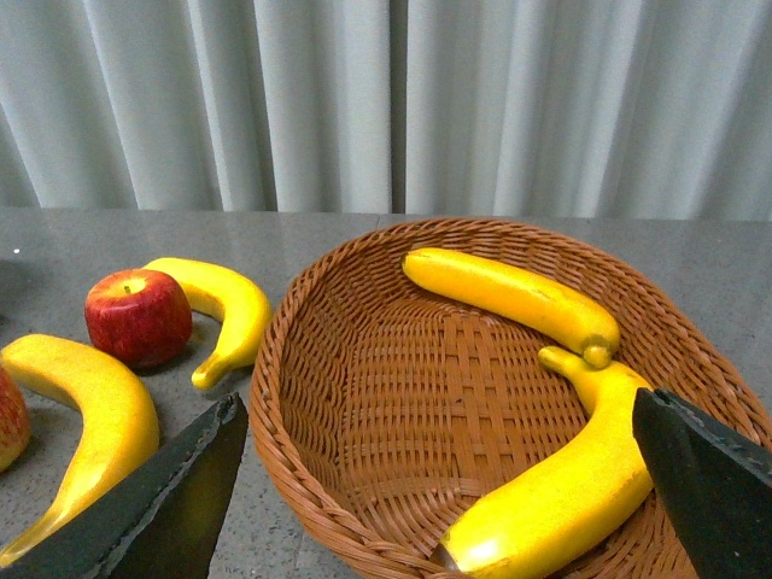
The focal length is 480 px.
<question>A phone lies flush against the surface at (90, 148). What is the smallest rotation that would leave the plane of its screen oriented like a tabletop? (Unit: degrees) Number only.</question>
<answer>88</answer>
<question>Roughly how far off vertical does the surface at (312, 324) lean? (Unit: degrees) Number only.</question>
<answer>23</answer>
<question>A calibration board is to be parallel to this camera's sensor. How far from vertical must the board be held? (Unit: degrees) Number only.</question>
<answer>29</answer>
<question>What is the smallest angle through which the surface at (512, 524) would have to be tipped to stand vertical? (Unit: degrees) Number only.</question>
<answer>89</answer>
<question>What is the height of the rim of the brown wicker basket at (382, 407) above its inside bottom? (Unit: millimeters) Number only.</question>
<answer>59</answer>
